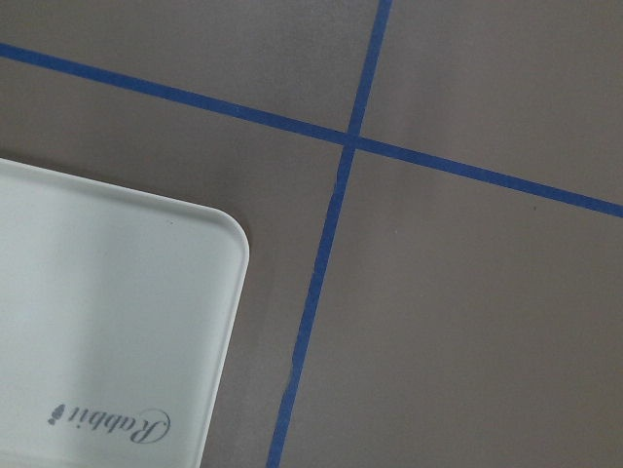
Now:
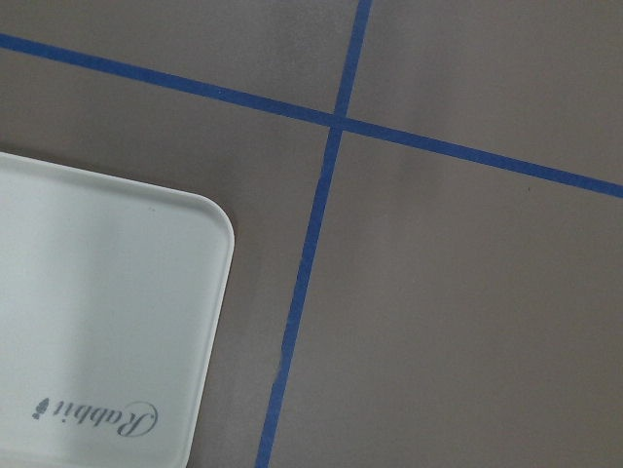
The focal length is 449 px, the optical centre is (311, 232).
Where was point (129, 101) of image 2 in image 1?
[151, 117]
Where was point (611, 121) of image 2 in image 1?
[613, 144]
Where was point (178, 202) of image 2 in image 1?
[196, 215]
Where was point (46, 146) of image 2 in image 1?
[69, 159]
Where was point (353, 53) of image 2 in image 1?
[367, 74]
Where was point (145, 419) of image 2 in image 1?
[158, 426]
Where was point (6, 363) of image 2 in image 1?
[24, 369]
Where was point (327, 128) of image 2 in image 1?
[341, 146]
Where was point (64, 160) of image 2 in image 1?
[86, 172]
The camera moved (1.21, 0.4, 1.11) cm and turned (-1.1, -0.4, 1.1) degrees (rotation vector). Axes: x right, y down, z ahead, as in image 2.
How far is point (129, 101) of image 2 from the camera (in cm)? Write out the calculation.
Match in image 1: (151, 117)
Lens distortion: small
With the camera's turn undone = (151, 117) rotated by (1.1, 0.4, -1.1) degrees = (151, 111)
Parallax in x = 151 - 129 = 22 px
Pixels from centre = 151 - 311 = -160 px
Depth = (focal length * move right - pixels from centre * move ahead) / parallax = (449 * 1.21 - (-160) * 1.11) / 22 = (543.29 - (-177.6)) / 22 = 720.89 / 22 = 32.8 cm
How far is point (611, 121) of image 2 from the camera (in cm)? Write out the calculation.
Match in image 1: (613, 144)
Lens distortion: small
With the camera's turn undone = (613, 144) rotated by (1.1, 0.4, -1.1) degrees = (617, 129)
Parallax in y = 129 - 121 = 8 px, too small to triangulate
Estimated depth ≈ 36.9 cm
